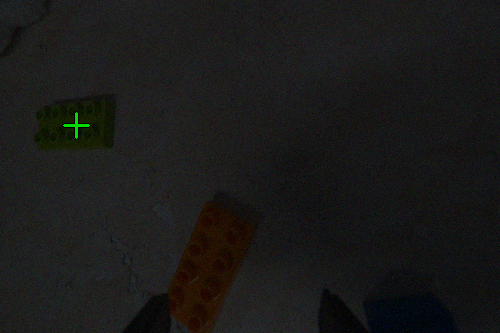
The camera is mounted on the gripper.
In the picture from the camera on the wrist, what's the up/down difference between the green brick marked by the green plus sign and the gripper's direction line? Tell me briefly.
26 millimeters up relative to the gripper axis.
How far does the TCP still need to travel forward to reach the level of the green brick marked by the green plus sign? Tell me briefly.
Looks like 112 millimeters.
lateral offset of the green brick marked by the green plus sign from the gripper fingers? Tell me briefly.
About 111 millimeters to the left.
